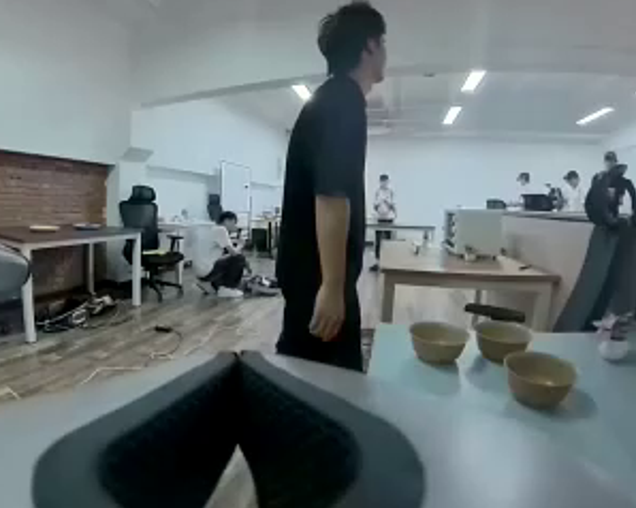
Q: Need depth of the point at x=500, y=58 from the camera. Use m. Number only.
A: 2.26
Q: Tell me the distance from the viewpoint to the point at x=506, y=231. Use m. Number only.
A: 2.02
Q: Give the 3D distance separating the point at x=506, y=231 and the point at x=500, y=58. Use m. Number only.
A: 1.46
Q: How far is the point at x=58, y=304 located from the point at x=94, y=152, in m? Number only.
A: 1.55
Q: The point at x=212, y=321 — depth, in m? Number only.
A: 2.65
